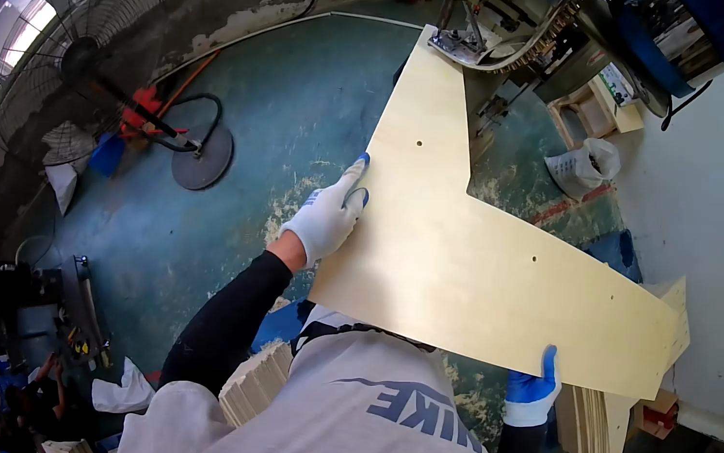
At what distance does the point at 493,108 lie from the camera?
41.65 inches

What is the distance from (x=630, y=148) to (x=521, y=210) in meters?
0.956

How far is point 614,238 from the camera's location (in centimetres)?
135.8

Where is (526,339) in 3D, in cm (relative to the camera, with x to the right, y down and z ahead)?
(25.1, 16.8, 37.8)

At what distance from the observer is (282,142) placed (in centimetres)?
149.0

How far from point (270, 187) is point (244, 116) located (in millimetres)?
474

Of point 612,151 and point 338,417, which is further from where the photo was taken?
point 612,151

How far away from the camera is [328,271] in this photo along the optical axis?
15.45 inches

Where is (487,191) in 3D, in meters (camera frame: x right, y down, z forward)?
(0.666, -0.198, 1.484)

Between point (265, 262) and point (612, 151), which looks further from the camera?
point (612, 151)

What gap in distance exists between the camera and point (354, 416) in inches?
8.48

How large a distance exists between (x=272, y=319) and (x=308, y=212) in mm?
1190

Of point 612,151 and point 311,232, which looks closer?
point 311,232

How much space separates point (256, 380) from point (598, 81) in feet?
6.846

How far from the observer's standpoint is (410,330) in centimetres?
37.8

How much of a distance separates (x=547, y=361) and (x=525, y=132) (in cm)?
156.2

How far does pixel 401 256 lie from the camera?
39.0 cm

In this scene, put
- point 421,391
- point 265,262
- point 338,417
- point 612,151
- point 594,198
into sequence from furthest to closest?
1. point 594,198
2. point 612,151
3. point 265,262
4. point 421,391
5. point 338,417

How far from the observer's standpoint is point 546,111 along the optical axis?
1.572 metres

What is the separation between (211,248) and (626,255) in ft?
8.150

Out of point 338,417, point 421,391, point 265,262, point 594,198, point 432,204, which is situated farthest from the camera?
point 594,198

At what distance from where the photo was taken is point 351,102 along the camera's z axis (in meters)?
1.568

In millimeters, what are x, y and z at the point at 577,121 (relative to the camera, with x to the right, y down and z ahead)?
(1481, -783, 1579)
